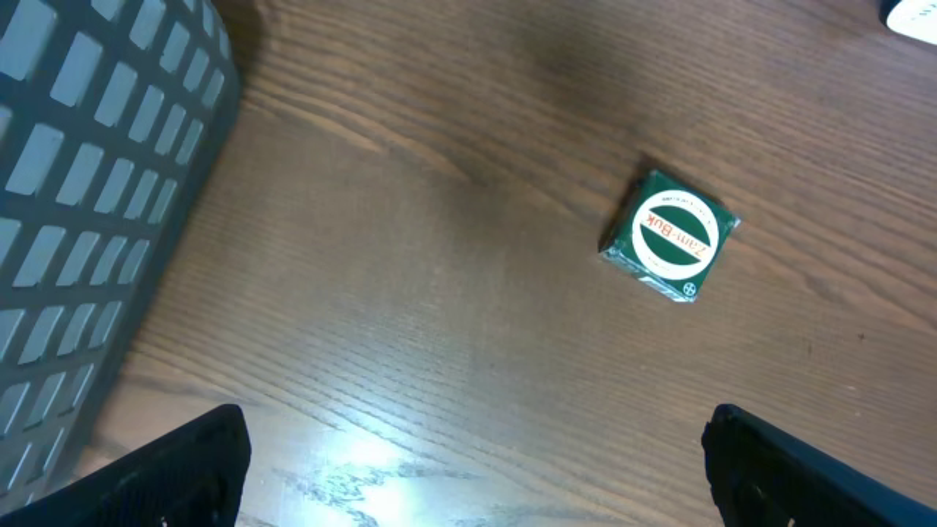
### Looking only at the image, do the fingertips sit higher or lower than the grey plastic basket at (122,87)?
Lower.

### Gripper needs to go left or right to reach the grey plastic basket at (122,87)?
Left.

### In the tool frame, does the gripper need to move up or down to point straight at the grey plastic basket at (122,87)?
Up.

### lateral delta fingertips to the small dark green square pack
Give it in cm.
Right: 12.9 cm.

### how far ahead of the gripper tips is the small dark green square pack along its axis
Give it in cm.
Roughly 20.8 cm.

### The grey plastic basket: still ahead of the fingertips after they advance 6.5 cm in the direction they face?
Yes.

